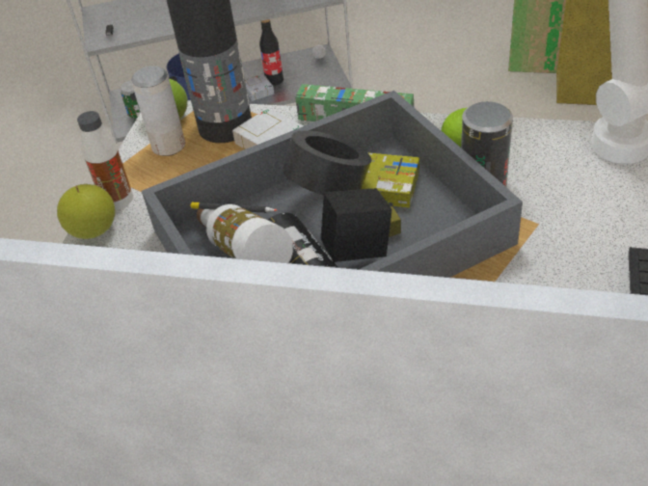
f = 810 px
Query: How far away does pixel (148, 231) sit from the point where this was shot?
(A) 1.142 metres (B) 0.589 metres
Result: (A) 1.142 metres
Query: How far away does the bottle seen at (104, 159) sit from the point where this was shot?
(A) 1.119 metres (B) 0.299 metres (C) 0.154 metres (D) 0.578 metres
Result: (A) 1.119 metres
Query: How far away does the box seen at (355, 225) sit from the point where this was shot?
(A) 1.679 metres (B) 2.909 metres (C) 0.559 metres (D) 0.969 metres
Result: (D) 0.969 metres
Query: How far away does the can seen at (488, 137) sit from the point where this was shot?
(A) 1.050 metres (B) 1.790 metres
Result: (A) 1.050 metres
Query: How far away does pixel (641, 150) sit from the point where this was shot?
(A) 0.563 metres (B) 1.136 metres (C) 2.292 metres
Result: (B) 1.136 metres
